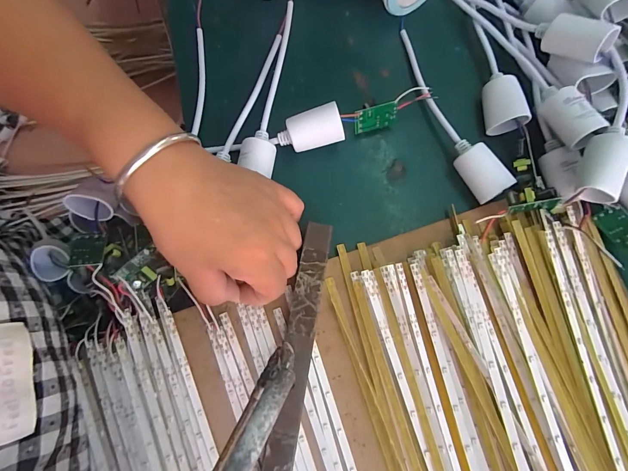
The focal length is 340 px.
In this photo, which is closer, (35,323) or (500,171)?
(35,323)

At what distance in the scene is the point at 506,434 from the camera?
8.69 inches

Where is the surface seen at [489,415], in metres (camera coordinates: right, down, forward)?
(0.117, 0.121, 0.225)

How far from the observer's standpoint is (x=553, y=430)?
0.22m

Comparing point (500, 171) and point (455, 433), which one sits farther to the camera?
point (500, 171)

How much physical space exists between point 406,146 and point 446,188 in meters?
0.05

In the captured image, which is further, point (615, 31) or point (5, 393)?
point (615, 31)

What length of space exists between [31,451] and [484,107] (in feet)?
1.26

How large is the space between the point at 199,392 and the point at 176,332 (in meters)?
0.04

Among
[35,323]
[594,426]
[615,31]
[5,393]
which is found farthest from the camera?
[615,31]

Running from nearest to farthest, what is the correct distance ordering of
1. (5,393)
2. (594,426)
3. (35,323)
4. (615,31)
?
1. (5,393)
2. (35,323)
3. (594,426)
4. (615,31)

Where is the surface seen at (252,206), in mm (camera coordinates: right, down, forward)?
(-38, -18, 205)

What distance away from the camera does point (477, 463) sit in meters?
0.22

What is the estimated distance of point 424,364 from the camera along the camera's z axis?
9.30 inches

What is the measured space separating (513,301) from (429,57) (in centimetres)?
23.0

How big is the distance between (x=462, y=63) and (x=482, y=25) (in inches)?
1.41

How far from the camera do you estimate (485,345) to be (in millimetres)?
222

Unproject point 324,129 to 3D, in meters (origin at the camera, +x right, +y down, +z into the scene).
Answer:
(0.009, -0.087, 0.274)

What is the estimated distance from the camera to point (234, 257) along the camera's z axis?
197 mm

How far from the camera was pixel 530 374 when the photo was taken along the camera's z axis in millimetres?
231

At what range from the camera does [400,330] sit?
0.24 meters

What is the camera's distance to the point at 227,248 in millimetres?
193

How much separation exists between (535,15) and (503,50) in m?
0.05
